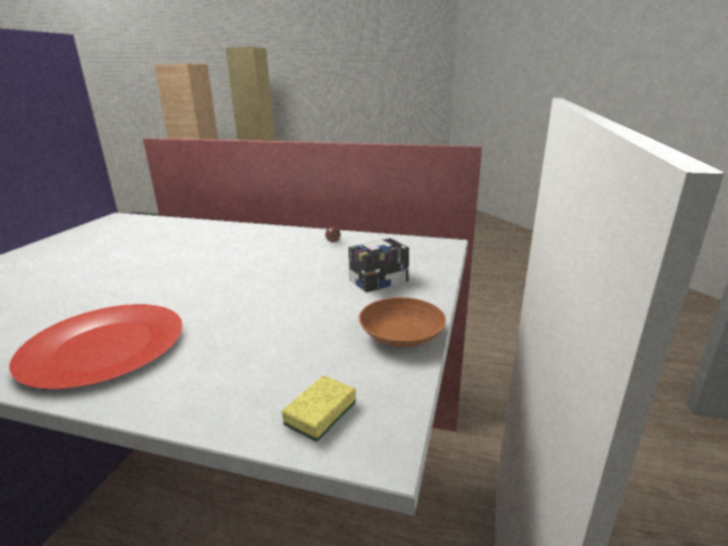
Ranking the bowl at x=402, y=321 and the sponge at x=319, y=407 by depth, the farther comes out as the bowl.
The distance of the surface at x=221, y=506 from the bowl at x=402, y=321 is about 106.6 cm.
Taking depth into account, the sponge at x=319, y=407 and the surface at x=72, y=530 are 131.9 cm apart.
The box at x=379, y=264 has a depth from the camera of 89.3 cm.
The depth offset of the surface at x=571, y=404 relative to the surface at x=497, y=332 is -184.1 cm.
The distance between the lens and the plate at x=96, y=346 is 73.2 cm.
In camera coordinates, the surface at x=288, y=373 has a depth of 66.4 cm.
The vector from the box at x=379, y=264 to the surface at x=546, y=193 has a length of 39.0 cm.
